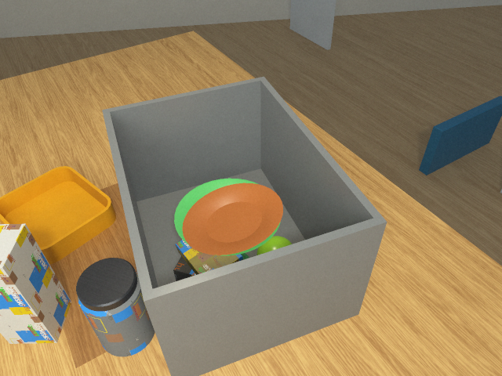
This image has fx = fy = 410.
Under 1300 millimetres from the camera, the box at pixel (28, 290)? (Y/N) Y
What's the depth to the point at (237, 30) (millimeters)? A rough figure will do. Approx. 3695 millimetres
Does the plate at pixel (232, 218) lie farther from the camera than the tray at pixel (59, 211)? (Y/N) N
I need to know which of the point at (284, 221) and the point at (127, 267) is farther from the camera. The point at (284, 221)
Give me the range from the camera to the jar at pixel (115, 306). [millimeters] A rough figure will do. Approx. 528 millimetres
